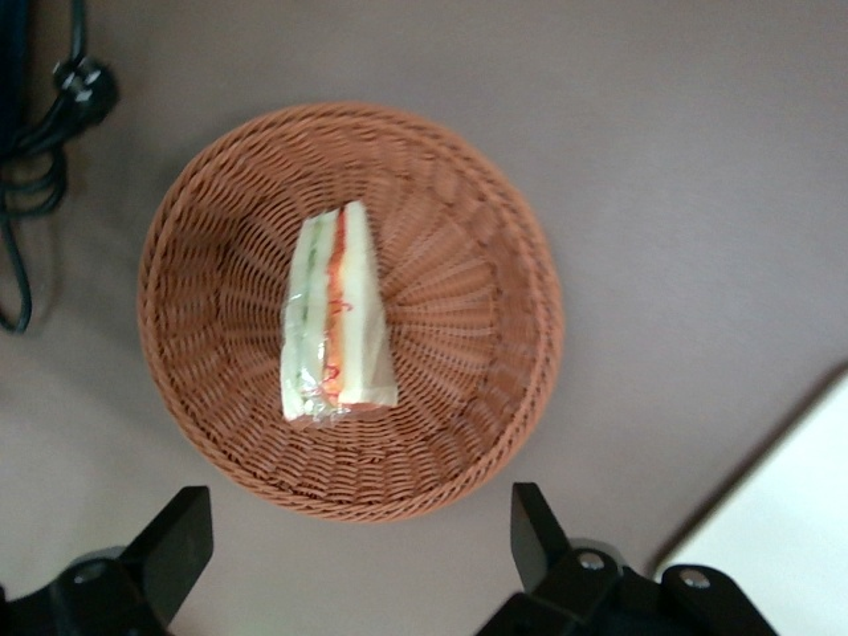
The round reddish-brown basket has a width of 11.4 in.
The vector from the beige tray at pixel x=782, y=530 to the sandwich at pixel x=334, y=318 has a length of 15.4 in.
